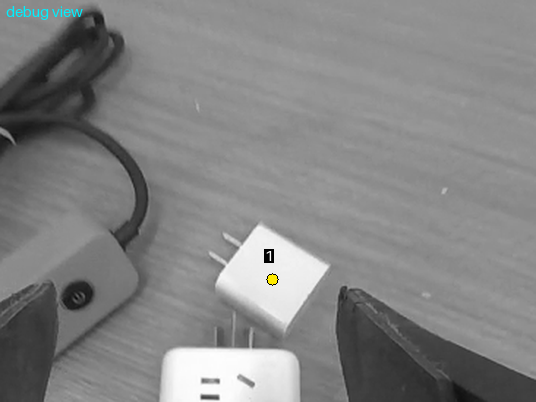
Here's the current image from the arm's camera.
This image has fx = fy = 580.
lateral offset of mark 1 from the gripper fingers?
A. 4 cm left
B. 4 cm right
B.
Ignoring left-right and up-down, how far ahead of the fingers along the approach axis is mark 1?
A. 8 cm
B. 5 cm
A.
